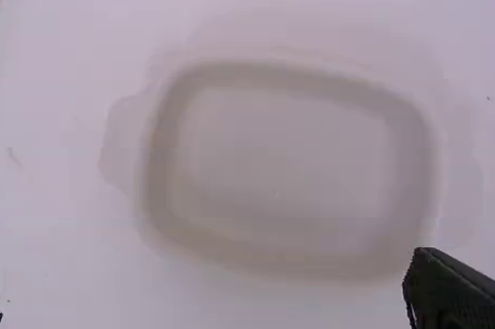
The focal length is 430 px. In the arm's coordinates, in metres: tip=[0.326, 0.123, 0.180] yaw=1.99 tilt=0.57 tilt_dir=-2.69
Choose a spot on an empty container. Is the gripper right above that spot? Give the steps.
Empty container: pixel (287, 168)
Spot straight below the gripper: (211, 202)
Offset right in the image: about 0.055 m
Offset up in the image: about 0.024 m
Image right, in the arm's axes = (cos(yaw), sin(yaw)) = (cos(1.99), sin(1.99)) = (-0.407, 0.913)
Image up, in the arm's axes = (-sin(yaw), cos(yaw)) = (-0.913, -0.407)
Move = offset right * image right + offset up * image up = 0.055 * (-0.407, 0.913) + 0.024 * (-0.913, -0.407) = (-0.044, 0.040) m
New position = tip + move = (0.326, 0.123) + (-0.044, 0.040) = (0.282, 0.163) m
Distance to move = sqrt((-0.044)^2 + 0.040^2) = 0.059 m
Lined up (within 0.02 m)? 0.059 >= 0.02, so no
